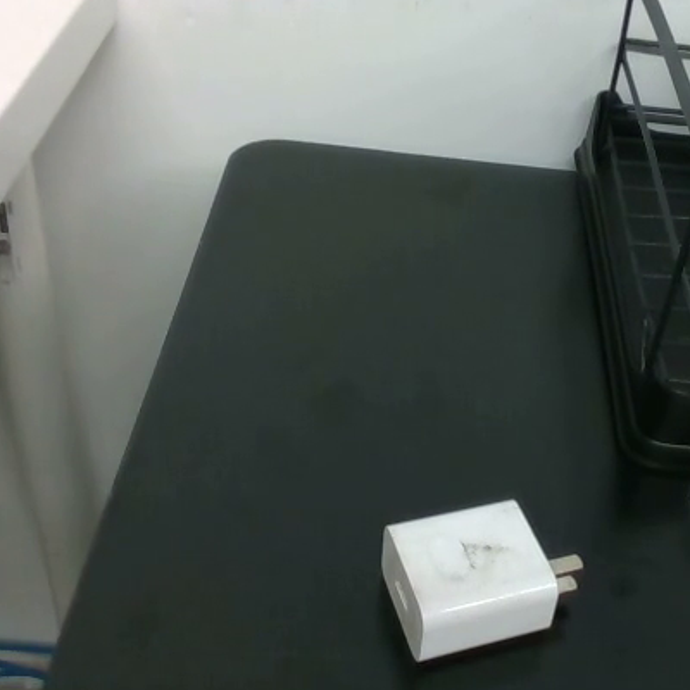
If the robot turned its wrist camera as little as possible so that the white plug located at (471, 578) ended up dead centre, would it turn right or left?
right

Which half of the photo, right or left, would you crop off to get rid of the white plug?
right

